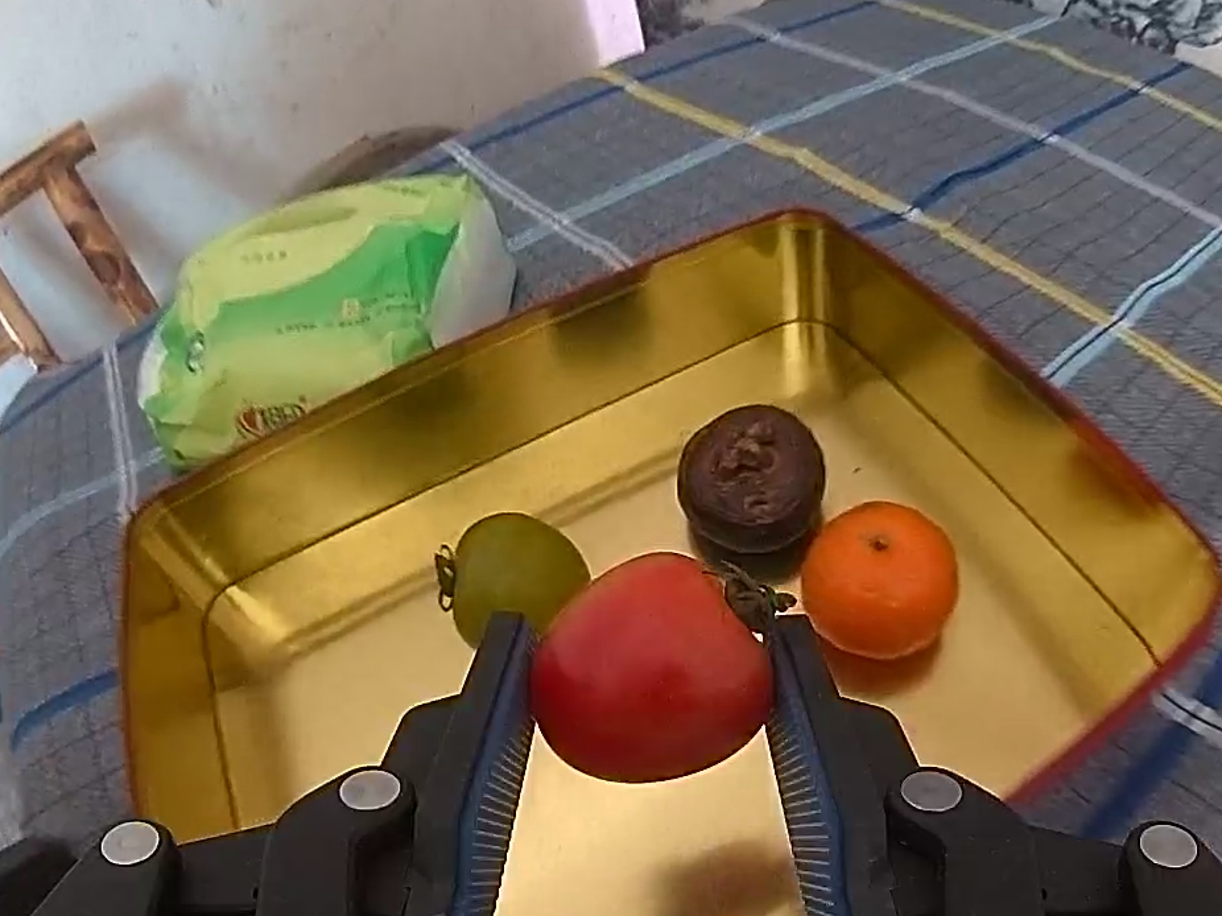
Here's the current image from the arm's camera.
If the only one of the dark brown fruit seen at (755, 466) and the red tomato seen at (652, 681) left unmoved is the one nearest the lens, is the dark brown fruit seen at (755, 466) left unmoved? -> No.
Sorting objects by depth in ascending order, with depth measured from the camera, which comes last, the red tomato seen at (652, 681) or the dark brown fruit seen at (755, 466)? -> The dark brown fruit.
